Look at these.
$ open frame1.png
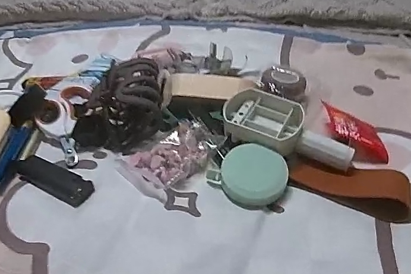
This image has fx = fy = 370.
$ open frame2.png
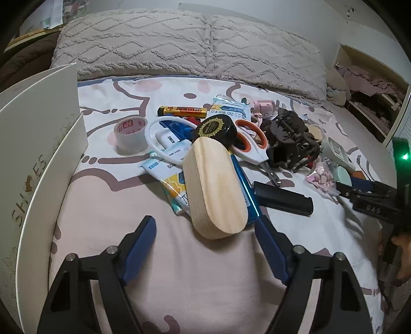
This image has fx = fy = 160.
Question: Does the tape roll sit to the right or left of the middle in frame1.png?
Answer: Right.

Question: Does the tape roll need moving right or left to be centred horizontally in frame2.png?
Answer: Right.

